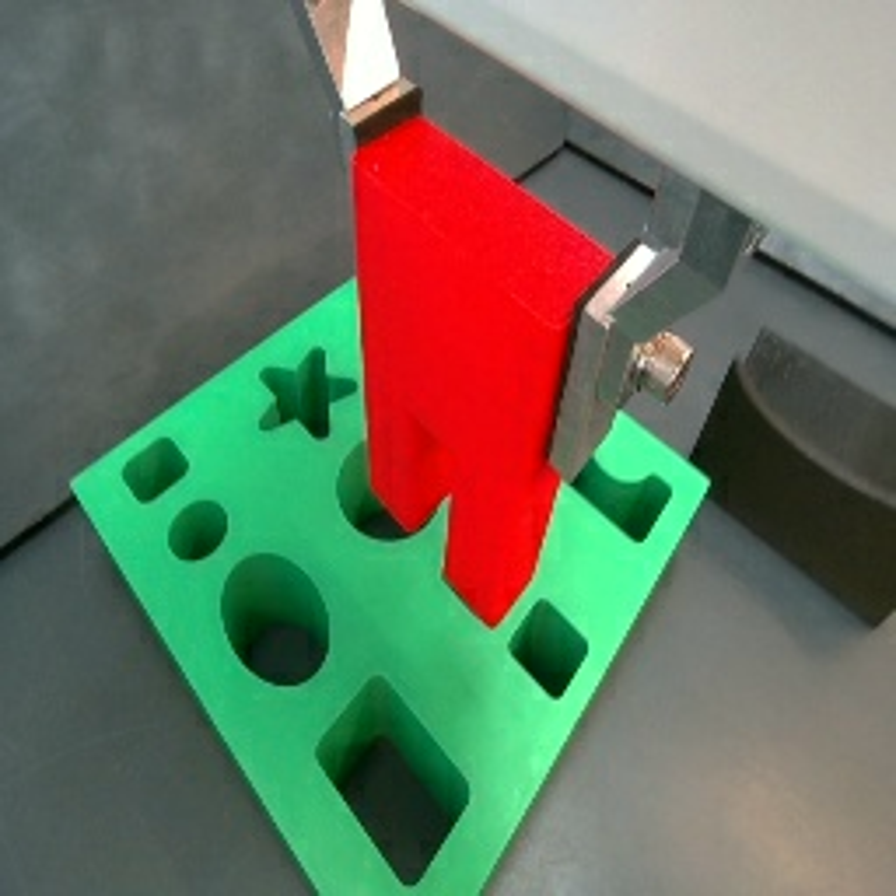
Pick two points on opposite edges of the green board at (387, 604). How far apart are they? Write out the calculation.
Physical size ≈ 24.4 cm
Edge pixels: (113, 449), (579, 713)
Size in pixels = √((579 - 113)² + (713 - 449)²) = 536 px
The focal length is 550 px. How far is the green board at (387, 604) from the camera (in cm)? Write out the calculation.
Distance = focal length × physical size / size in pixels = 550 × 24.4 / 536 = 25.0 cm
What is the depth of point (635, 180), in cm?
54.5
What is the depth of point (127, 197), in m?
0.336
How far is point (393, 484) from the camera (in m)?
0.194
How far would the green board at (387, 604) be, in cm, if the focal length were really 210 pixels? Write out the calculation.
Distance = focal length × physical size / size in pixels = 210 × 24.4 / 536 = 9.6 cm
